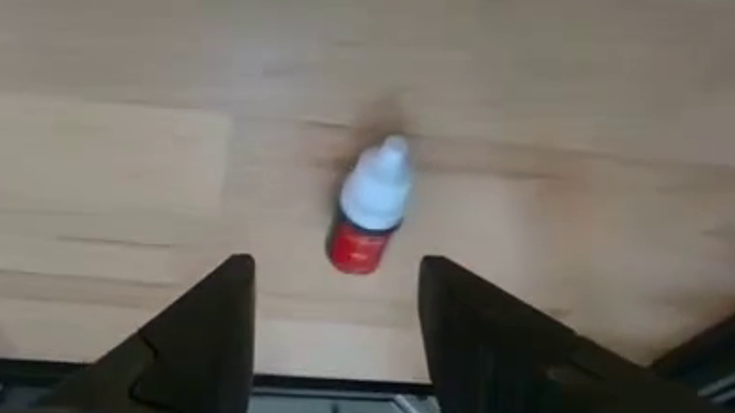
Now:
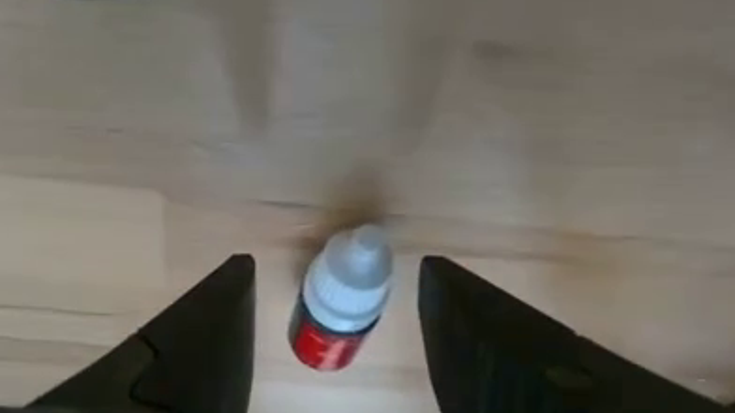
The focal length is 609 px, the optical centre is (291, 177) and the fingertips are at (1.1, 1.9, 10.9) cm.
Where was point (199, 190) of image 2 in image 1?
[258, 113]
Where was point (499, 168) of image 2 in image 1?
[494, 92]
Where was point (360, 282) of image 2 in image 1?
[389, 181]
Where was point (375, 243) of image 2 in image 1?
[401, 148]
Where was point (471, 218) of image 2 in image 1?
[474, 136]
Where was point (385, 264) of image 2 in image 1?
[407, 170]
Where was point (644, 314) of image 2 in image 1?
[616, 235]
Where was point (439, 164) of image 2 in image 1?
[447, 89]
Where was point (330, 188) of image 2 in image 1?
[362, 110]
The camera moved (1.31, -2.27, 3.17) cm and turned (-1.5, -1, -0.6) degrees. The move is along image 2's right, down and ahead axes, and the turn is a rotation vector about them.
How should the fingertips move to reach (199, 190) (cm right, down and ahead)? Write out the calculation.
Match in image 1: (258, 113)
Lens distortion: small
Corrected for the turn = (258, 113) rotated by (1.5, 1, 0.6) degrees = (269, 97)
Parallax in y = 97 - 190 = -93 px
Pixels from centre = 97 - 177 = -80 px
Depth = (focal length * move down - pixels from centre * move ahead) / parallax = (609 * (-2.27) - (-80) * 3.17) / (-93) = (-1382.43 - (-253.6)) / (-93) = -1128.83 / (-93) = 12.1 cm
Right of the camera = (x - centre x) * depth / focal length = (199 - 291) * 12.1 / 609 = -1.8 cm
Down from the camera = (y - centre y) * depth / focal length = (190 - 177) * 12.1 / 609 = 0.3 cm
From the fingertips = (right, down, depth) - fingertips = (-1.8, 0.3, 12.1) - (1.1, 1.9, 10.9) = (-2.9, -1.6, 1.2) cm
Would the fingertips close on that exact spot? no
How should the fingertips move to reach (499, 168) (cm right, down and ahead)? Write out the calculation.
Match in image 1: (494, 92)
Lens distortion: small
Corrected for the turn = (494, 92) rotated by (1.5, 1, 0.6) degrees = (508, 77)
Parallax in y = 77 - 168 = -91 px
Pixels from centre = 77 - 177 = -100 px
Depth = (focal length * move down - pixels from centre * move ahead) / parallax = (609 * (-2.27) - (-100) * 3.17) / (-91) = (-1382.43 - (-317)) / (-91) = -1065.43 / (-91) = 11.7 cm
Right of the camera = (x - centre x) * depth / focal length = (499 - 291) * 11.7 / 609 = 4.0 cm
Down from the camera = (y - centre y) * depth / focal length = (168 - 177) * 11.7 / 609 = -0.2 cm
From the fingertips = (right, down, depth) - fingertips = (4.0, -0.2, 11.7) - (1.1, 1.9, 10.9) = (2.9, -2.1, 0.8) cm
Would the fingertips close on that exact spot? maybe
